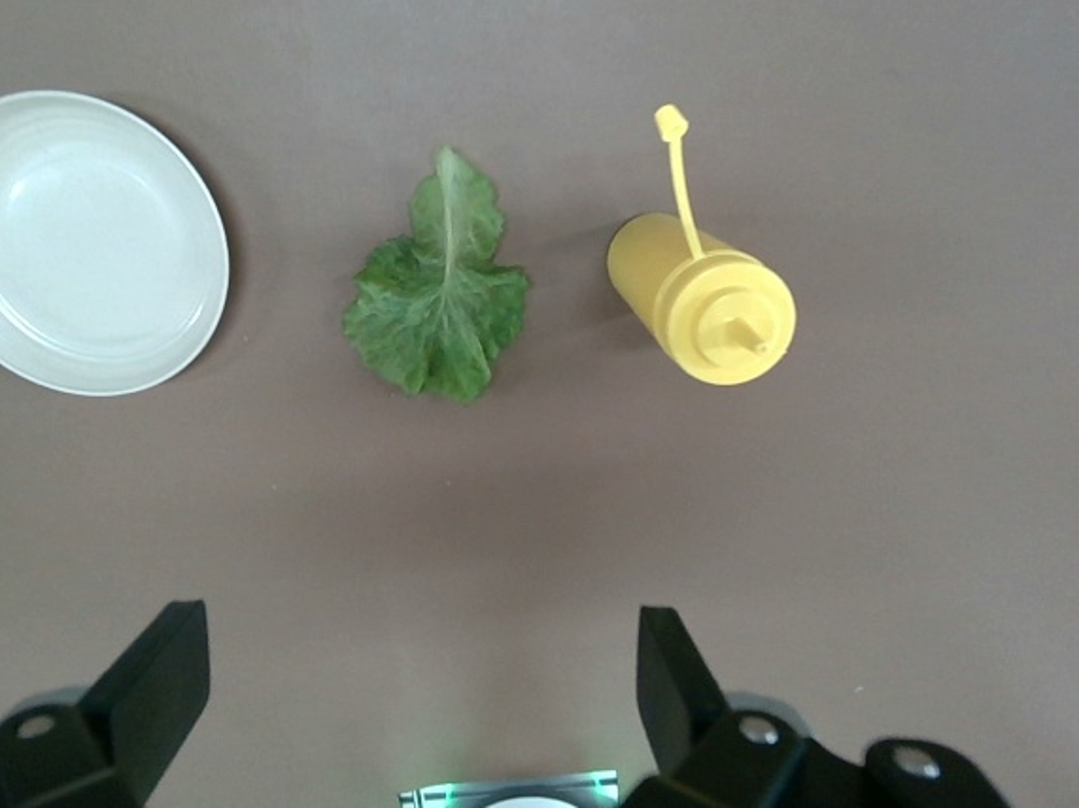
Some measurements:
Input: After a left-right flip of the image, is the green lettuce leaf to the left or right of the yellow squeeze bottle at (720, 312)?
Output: right
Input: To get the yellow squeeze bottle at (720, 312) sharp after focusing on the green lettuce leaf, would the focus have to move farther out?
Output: no
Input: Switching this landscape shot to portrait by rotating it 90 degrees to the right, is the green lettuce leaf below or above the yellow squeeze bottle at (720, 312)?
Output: above
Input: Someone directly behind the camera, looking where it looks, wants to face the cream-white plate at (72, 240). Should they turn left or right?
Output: left
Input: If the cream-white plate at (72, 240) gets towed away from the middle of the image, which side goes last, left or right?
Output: right
